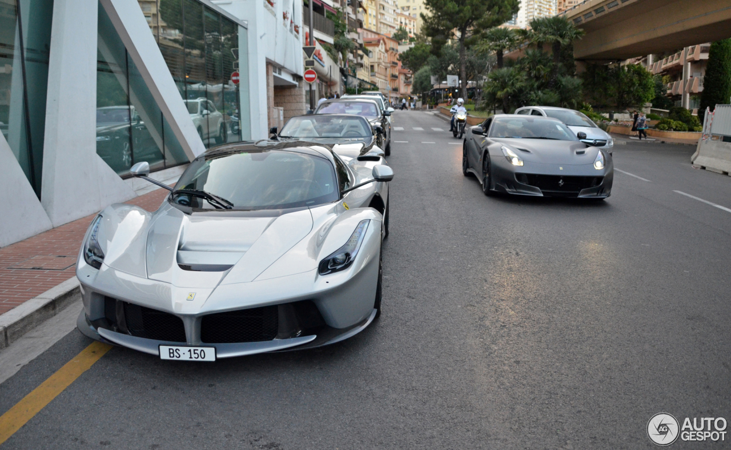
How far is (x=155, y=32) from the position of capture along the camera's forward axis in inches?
448

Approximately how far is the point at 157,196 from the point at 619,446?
8667mm

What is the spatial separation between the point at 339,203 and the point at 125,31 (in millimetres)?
6914

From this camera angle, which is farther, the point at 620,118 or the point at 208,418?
the point at 620,118

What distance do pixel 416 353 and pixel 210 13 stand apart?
13411 mm

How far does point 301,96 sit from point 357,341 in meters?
30.3

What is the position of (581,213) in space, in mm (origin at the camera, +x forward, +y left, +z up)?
(8688, -3201, 170)

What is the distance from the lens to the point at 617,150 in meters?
21.9

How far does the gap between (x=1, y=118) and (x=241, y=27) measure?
1200 centimetres

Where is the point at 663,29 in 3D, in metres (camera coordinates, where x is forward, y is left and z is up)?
(26.69, -13.61, 8.91)

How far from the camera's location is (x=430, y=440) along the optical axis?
2.79 meters

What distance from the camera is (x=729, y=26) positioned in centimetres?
2375

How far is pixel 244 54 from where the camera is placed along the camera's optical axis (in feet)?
60.5

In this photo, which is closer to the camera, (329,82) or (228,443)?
(228,443)

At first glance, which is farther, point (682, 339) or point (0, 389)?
point (682, 339)

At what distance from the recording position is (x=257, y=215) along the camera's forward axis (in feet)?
13.6

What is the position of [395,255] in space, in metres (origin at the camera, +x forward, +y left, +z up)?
(6.26, -0.32, -0.32)

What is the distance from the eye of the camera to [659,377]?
346 cm

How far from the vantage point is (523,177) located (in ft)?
29.7

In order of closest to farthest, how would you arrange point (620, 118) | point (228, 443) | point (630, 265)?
point (228, 443)
point (630, 265)
point (620, 118)

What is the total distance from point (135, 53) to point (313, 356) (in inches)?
323

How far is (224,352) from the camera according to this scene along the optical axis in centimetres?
324

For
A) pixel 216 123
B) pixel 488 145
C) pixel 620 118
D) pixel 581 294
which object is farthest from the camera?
pixel 620 118
